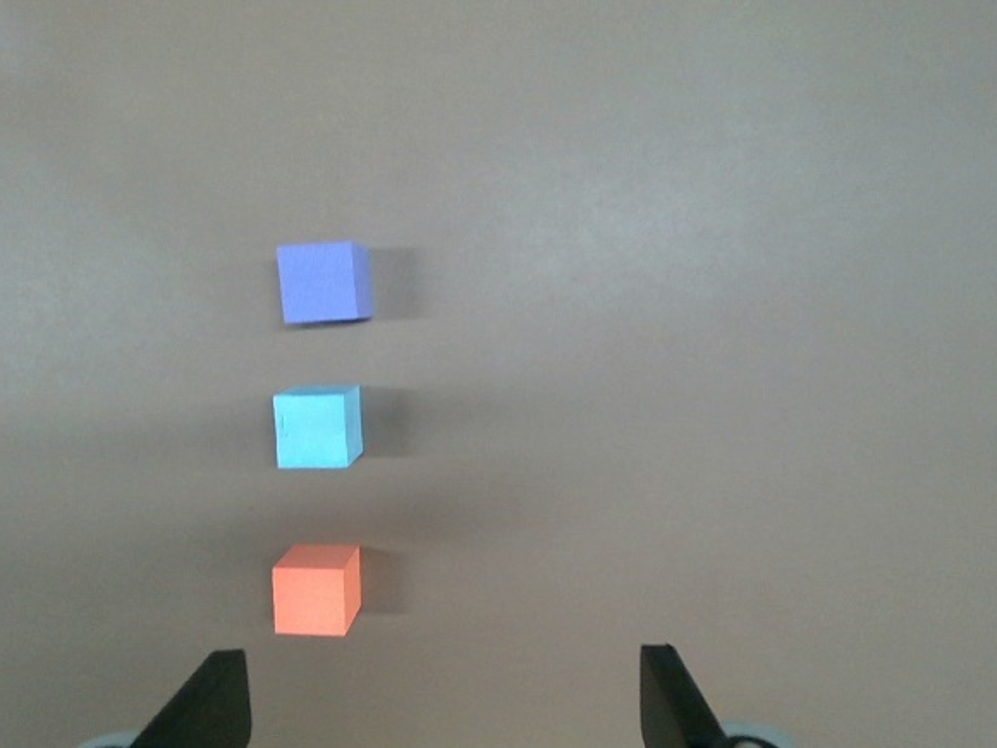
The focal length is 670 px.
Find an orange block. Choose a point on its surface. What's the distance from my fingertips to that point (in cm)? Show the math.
Where the fingertips would meet: pixel (445, 657), depth ≈ 16.4 cm
Orange block: pixel (315, 580), depth ≈ 56.8 cm
Ahead = object depth − fingertip depth = 56.8 − 16.4 = 40.4 cm
Right of the fingertips ≈ -13.8 cm
Down from the fingertips ≈ 8.1 cm
Total distance = √(ahead² + right² + down²) = √(40.4² + (-13.8)² + 8.1²) = 43.5 cm
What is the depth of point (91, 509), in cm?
63.1
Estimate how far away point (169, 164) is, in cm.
57.1
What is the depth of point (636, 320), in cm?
57.6
